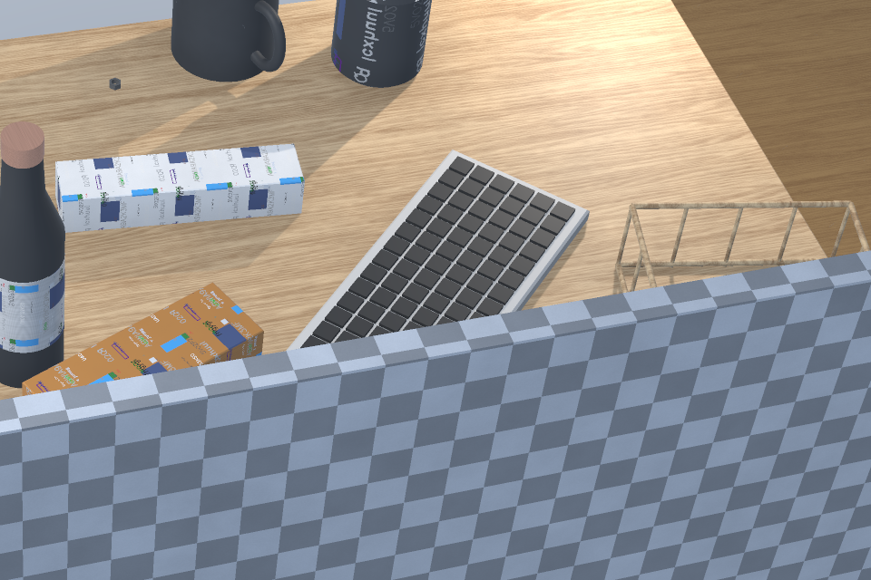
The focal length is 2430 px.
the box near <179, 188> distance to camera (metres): 1.9
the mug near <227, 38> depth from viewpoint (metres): 2.1
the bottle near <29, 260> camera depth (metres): 1.7
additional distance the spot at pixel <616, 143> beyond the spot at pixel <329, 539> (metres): 0.8
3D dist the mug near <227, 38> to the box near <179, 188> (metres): 0.2
